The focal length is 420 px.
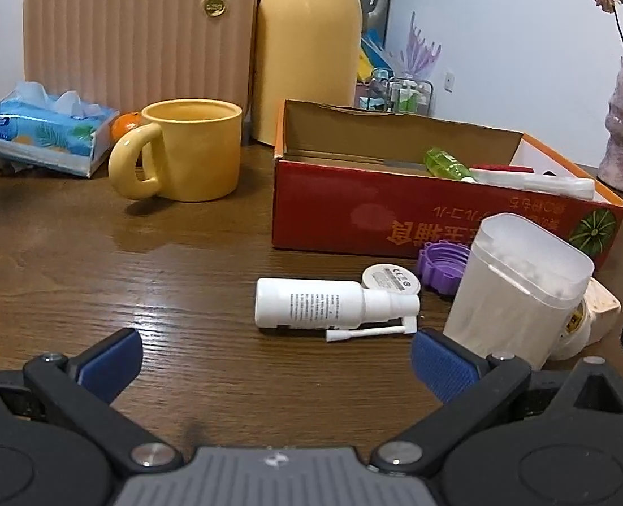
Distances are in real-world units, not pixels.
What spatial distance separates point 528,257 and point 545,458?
0.146 metres

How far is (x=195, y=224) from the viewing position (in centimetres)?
33.4

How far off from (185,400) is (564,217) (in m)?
0.313

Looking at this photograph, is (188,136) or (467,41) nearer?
(188,136)

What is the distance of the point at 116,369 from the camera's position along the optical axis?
4.43 inches

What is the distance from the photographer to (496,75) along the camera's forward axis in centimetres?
141.3

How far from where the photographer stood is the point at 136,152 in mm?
313

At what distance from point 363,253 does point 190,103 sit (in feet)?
0.778

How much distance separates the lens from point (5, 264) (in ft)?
0.823

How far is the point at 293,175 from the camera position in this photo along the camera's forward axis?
11.08 inches

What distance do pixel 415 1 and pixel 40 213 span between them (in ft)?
8.219

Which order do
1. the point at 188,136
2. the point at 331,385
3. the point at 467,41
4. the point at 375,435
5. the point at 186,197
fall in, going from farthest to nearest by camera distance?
the point at 467,41 > the point at 186,197 > the point at 188,136 > the point at 331,385 > the point at 375,435

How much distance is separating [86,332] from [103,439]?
179 mm

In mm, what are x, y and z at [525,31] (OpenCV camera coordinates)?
(760, -747, 1181)

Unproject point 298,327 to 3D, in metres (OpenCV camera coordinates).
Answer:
(-0.007, 0.042, 0.234)

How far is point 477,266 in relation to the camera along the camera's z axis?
20.5cm

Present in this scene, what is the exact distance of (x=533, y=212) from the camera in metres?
0.304

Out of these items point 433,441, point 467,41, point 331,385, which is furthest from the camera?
point 467,41

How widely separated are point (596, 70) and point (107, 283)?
1.219 meters

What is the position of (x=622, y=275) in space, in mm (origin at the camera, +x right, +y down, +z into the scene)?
(318, 28, 344)

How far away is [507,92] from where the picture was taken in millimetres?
1343

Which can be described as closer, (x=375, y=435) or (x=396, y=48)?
(x=375, y=435)
